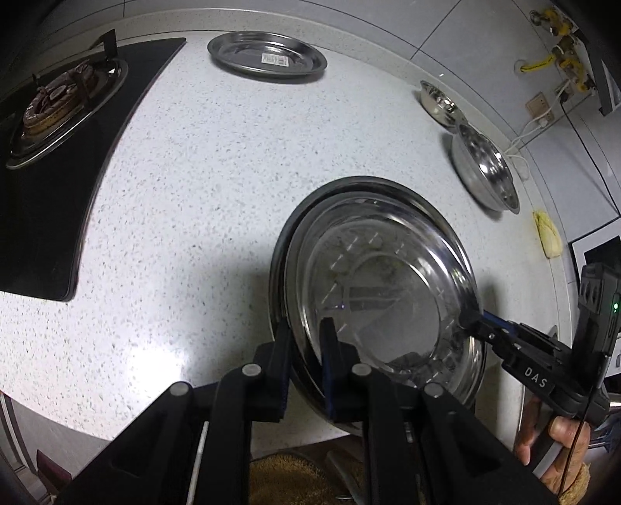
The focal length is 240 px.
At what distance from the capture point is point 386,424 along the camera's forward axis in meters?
0.051

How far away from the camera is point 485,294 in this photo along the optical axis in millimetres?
235

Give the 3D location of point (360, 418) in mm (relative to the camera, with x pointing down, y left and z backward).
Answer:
(52, -18, -66)

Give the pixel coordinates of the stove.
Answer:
(58, 155)

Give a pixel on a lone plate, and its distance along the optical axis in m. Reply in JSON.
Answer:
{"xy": [268, 58], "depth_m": 0.247}

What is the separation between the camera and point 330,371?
80mm

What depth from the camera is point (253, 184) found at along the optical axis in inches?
6.88

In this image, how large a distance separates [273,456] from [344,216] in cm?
16.8

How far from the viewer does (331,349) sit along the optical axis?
0.303 feet

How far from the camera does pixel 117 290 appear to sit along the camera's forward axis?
0.387 ft

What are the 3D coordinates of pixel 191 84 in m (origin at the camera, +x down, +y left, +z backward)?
(-0.197, 0.127, -0.190)

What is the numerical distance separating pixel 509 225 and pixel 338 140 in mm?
383

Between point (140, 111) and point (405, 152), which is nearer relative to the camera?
point (140, 111)

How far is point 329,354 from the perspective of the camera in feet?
0.295

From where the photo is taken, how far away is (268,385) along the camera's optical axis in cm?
7.4

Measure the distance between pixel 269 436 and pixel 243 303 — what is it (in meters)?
0.092

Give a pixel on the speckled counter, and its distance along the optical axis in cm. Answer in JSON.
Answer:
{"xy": [202, 187], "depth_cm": 16.0}

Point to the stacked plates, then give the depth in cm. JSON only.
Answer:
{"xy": [380, 280], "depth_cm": 15.4}

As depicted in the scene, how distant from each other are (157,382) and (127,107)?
24.6cm

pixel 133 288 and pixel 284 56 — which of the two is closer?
pixel 133 288
